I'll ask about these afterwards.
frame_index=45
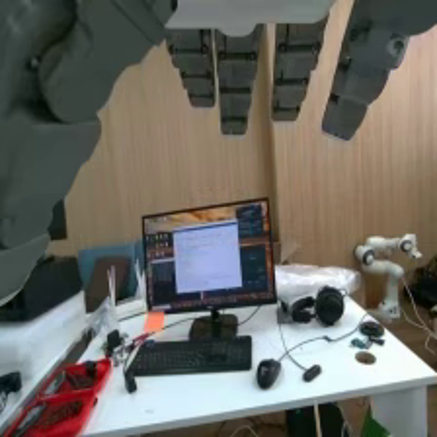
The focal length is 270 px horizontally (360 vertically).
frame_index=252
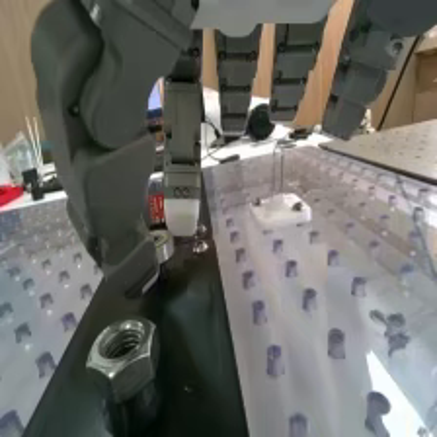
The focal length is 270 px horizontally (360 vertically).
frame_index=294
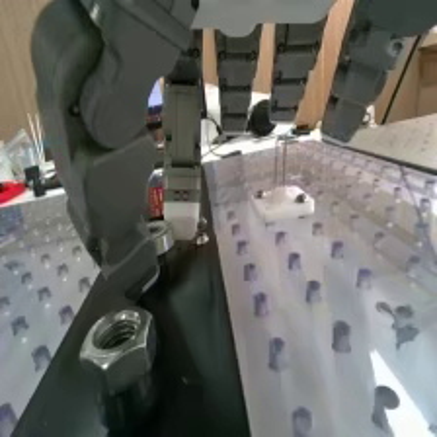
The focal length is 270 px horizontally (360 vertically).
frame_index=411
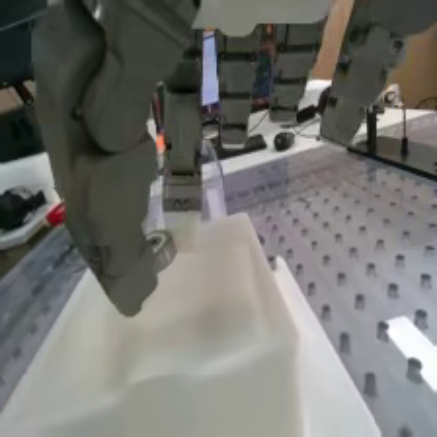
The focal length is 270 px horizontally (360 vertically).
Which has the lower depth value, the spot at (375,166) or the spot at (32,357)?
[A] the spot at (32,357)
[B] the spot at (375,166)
A
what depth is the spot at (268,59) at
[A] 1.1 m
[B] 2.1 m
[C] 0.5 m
A
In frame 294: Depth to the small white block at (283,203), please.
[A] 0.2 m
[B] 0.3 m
A
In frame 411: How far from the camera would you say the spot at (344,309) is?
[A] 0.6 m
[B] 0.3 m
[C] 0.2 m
C
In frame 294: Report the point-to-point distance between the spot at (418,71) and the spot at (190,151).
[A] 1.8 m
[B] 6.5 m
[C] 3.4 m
C
